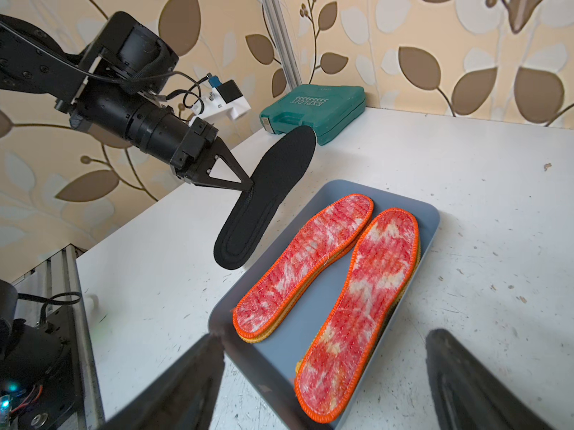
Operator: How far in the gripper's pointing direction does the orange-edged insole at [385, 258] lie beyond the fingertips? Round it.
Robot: roughly 0.17 m
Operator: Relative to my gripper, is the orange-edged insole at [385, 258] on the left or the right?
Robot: right
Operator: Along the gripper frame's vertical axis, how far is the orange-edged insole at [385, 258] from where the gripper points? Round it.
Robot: down 0.09 m
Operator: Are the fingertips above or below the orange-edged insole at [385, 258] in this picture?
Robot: below
